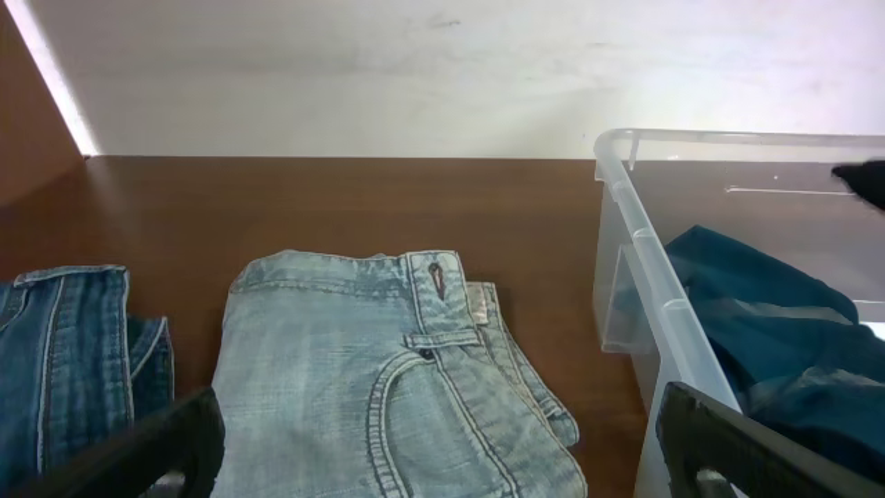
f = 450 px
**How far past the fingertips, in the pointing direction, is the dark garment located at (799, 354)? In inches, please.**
4.3 inches

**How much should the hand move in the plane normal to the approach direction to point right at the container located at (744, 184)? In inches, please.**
right 8.5 inches / down 1.0 inches

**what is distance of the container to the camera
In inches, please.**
12.6 inches

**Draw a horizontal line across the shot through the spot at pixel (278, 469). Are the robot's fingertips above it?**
yes

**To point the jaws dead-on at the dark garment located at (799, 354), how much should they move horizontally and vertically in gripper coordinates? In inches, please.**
right 7.1 inches / down 2.9 inches

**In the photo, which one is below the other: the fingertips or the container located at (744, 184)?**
the fingertips

